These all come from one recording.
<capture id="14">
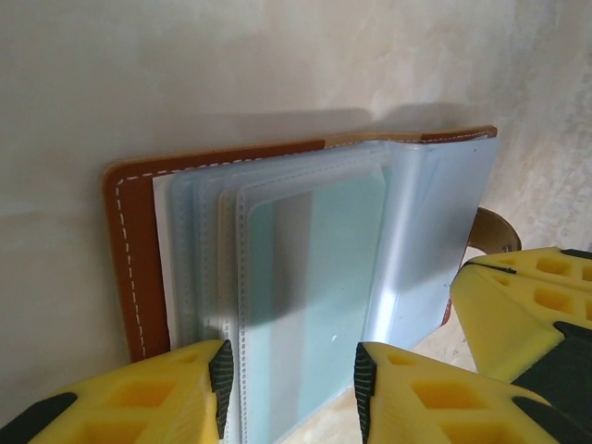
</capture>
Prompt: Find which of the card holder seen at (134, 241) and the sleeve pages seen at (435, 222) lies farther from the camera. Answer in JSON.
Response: {"result": "sleeve pages"}

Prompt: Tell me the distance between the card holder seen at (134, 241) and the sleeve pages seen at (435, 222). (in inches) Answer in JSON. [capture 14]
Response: {"result_in": 4.4}

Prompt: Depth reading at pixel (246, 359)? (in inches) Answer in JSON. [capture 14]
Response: {"result_in": 3.9}

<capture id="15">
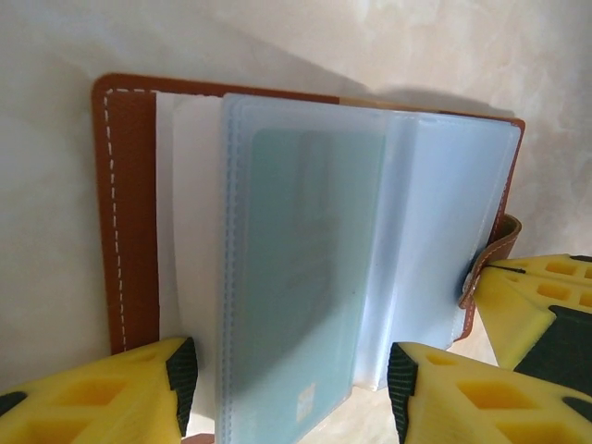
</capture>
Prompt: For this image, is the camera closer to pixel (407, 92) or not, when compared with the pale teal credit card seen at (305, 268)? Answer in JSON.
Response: {"result": false}

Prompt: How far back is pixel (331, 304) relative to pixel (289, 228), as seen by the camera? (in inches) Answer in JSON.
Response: {"result_in": 0.8}

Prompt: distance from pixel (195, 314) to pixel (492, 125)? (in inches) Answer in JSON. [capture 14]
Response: {"result_in": 6.5}

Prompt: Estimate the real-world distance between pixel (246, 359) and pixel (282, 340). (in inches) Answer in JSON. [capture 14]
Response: {"result_in": 0.5}

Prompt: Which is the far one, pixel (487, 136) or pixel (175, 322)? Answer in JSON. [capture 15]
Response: {"result": "pixel (487, 136)"}

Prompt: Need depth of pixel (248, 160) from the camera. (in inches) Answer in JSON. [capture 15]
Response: {"result_in": 2.9}

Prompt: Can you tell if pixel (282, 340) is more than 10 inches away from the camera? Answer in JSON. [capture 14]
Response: {"result": false}

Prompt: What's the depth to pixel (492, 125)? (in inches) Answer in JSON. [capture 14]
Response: {"result_in": 6.9}

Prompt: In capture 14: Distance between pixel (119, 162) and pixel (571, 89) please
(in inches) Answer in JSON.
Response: {"result_in": 11.1}

